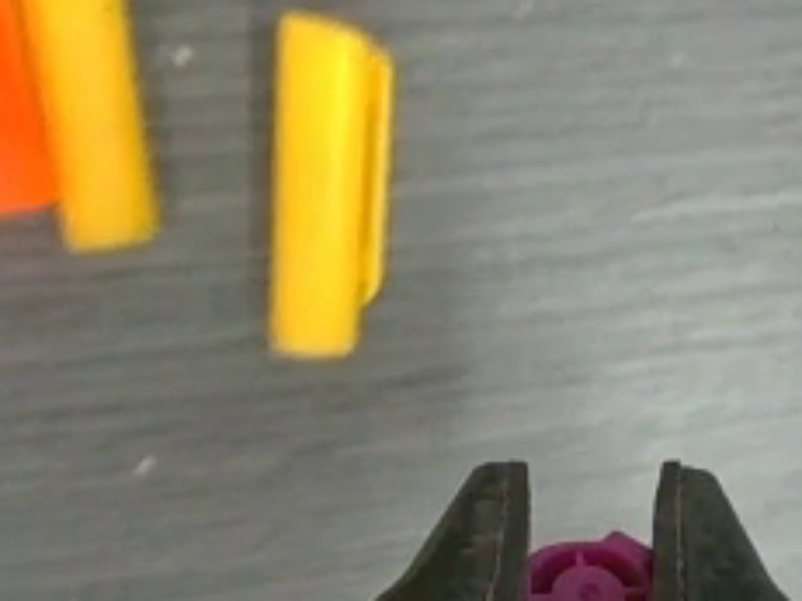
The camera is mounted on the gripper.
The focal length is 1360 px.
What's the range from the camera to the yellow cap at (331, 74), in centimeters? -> Approximately 16.5 cm.
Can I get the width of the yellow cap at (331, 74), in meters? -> 0.014 m, roughly.
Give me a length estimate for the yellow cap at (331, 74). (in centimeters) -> Looks like 4.1 cm.
